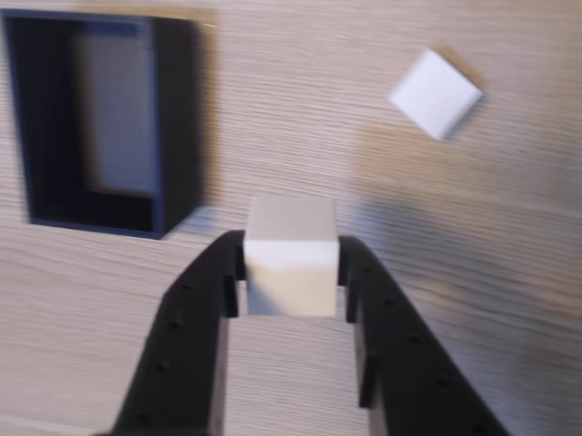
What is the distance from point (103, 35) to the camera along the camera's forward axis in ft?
0.57

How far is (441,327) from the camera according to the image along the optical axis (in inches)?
7.87

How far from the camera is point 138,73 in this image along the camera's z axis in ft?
0.59

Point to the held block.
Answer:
(291, 256)

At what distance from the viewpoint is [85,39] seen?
17.6 cm

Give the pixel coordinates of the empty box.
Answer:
(101, 118)
